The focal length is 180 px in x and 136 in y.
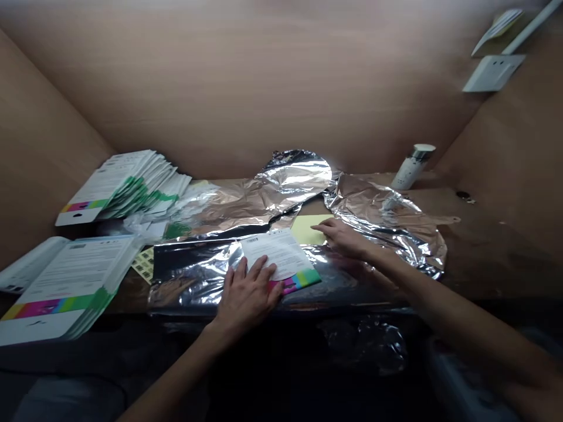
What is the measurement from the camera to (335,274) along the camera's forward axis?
0.40m

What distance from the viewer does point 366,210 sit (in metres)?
0.55

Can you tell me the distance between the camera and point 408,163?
0.54 meters

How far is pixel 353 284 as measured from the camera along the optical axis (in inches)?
14.55

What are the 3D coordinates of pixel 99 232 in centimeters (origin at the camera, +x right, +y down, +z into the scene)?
(-49.9, 7.8, 55.0)

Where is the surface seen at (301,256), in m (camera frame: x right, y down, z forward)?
(0.050, 0.145, 0.437)

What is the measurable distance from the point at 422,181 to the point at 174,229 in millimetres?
856

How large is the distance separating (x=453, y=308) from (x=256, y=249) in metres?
0.38

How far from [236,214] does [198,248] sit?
0.16 m

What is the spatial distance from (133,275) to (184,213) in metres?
0.24

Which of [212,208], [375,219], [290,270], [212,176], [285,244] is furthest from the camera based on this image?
[212,176]

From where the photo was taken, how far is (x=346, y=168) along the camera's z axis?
0.72 metres

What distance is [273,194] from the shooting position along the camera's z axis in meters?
0.63

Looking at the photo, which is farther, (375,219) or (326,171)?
(326,171)

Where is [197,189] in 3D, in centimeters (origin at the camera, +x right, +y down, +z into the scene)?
(-28.7, -9.9, 66.0)

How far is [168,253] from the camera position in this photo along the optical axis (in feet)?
1.51

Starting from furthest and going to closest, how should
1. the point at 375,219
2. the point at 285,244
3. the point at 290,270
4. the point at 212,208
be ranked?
1. the point at 212,208
2. the point at 375,219
3. the point at 285,244
4. the point at 290,270

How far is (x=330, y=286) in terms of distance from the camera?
37.9 centimetres

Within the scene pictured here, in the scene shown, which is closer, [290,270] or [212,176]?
[290,270]

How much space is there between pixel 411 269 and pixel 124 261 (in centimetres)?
60.4

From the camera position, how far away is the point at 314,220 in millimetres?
535

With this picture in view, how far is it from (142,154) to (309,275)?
2.198 feet
